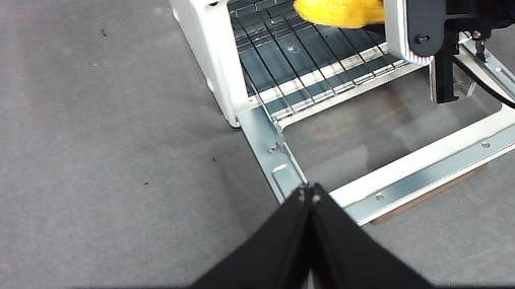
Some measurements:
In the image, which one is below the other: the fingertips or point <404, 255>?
Point <404, 255> appears below the fingertips in the image.
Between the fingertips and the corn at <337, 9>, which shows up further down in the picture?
In the picture, the fingertips appear further down.
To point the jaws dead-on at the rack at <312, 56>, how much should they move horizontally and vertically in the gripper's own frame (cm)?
It's 0.2 centimeters right and 5.5 centimeters down in the gripper's frame.
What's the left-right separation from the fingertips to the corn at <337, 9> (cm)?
Roughly 2.1 centimeters right.
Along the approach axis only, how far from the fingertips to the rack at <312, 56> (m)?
Close to 0.389 meters.
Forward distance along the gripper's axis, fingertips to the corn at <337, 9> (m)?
It's 0.260 meters.
